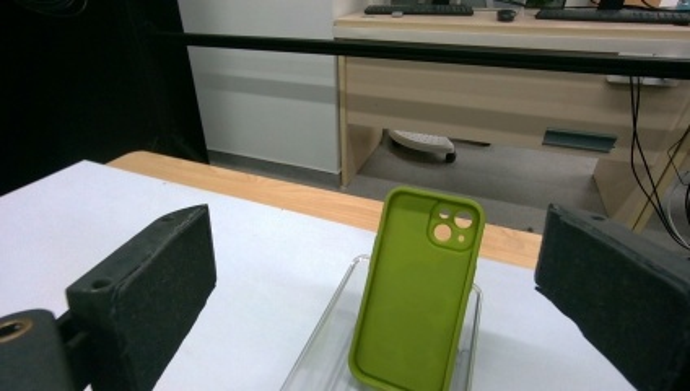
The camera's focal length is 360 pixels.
Which has the lower depth value, the case at (417,289) or the point at (640,124)?
Should be the case at (417,289).
Work out how far the point at (363,237) is from the camera's viewpoint. Answer in centimeters.
Estimated at 42.4 cm.
Which of the two, the point at (531,263) or the point at (656,162), is further from the camera?
It would be the point at (656,162).
Distance of the case at (417,289) relative to the point at (558,365) (centimeters)?
~13.5 cm
Say the depth of the point at (558,365). Answer in centimeters.
The depth is 28.2 cm.
